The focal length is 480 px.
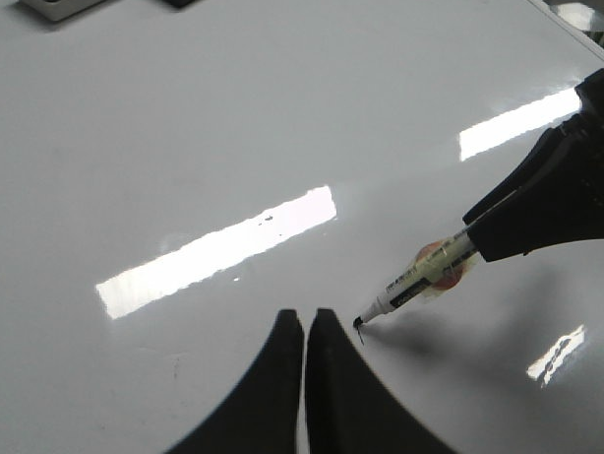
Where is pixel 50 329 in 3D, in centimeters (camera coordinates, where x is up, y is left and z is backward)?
(-5.8, 14.3, -28.2)

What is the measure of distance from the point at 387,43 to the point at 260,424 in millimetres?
498

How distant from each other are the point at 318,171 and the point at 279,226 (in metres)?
0.064

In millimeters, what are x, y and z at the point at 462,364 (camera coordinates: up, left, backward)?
(-89, -105, -321)

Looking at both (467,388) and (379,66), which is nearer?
(467,388)

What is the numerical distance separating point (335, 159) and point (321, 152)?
14 millimetres

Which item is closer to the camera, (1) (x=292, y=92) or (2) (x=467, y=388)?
(2) (x=467, y=388)

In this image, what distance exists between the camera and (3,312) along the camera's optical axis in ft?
0.924

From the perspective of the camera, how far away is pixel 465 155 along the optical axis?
0.433 metres

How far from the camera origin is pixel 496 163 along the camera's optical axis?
433 mm

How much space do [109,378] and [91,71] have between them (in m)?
0.256

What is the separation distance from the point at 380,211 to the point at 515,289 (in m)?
0.114

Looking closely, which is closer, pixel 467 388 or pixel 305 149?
pixel 467 388

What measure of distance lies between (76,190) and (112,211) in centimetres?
3.0

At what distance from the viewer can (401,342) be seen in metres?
0.321

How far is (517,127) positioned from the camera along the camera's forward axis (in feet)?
1.534

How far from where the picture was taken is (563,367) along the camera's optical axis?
0.334 metres

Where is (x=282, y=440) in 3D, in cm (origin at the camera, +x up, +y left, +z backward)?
(-2.8, 0.3, -6.6)

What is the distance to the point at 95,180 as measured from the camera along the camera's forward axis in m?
0.341

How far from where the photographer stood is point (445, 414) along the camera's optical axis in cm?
30.1

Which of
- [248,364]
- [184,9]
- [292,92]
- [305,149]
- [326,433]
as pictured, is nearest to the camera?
[326,433]

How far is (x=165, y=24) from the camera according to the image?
457 millimetres

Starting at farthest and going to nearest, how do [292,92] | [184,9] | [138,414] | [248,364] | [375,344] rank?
[184,9]
[292,92]
[375,344]
[248,364]
[138,414]
